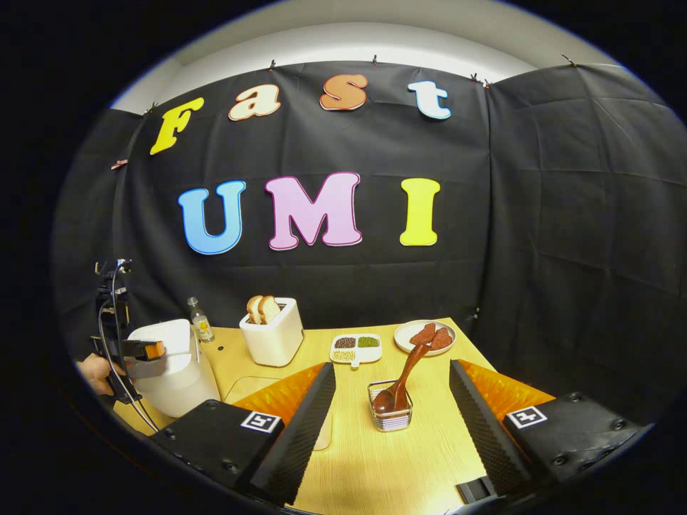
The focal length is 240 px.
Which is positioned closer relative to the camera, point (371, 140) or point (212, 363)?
point (212, 363)

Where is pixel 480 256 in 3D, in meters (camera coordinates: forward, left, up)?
(0.880, -0.601, 0.008)

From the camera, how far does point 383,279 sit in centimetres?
88.9

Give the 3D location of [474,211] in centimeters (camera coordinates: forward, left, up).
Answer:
(84.5, -55.3, 23.2)

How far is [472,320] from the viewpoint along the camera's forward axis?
932 millimetres

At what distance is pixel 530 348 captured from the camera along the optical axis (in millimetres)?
617

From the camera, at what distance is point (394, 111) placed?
2.505ft

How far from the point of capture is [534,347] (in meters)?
0.60

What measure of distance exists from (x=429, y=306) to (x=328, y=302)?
0.43 m

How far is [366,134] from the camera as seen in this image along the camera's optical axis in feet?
2.58

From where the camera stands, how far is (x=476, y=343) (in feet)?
3.00

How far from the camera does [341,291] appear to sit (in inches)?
35.24

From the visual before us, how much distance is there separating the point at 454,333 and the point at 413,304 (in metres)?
0.30

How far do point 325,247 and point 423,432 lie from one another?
0.74 metres

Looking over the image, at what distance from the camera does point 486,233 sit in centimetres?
86.3

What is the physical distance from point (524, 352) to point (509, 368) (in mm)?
132

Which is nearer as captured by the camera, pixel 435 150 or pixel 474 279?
pixel 435 150

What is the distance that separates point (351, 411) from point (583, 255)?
34.38 inches

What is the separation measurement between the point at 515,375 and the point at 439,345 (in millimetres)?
554

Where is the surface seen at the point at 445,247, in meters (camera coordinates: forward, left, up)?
(0.871, -0.415, 0.050)

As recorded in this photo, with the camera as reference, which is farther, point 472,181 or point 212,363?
point 472,181
